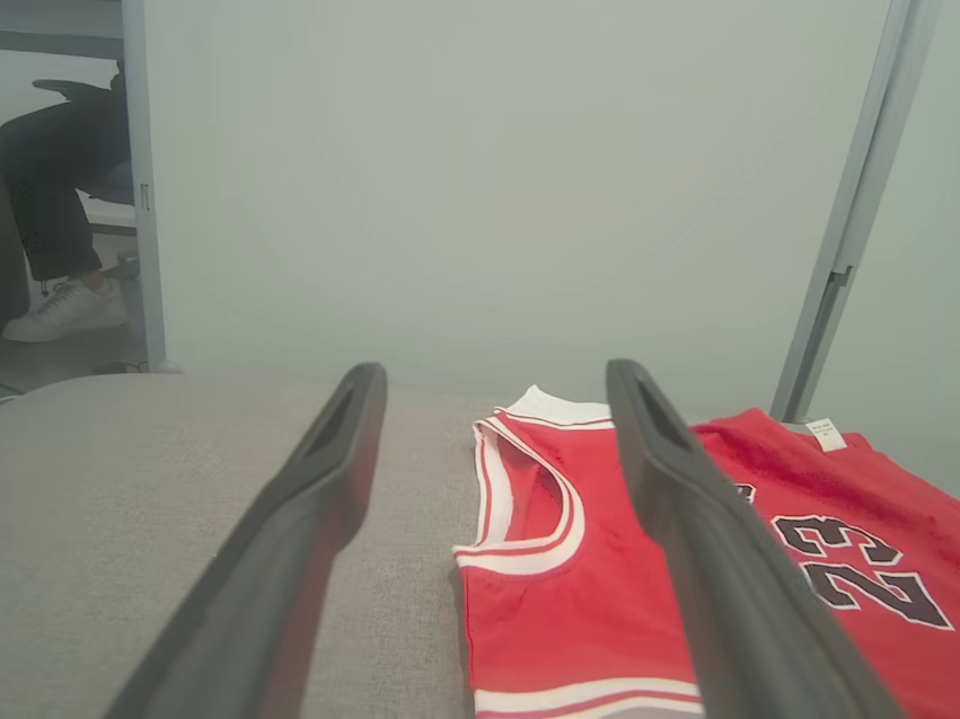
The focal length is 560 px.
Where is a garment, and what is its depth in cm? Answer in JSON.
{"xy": [61, 145], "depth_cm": 136.4}
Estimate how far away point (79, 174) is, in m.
1.427
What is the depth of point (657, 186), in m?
0.772
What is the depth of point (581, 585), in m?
0.301
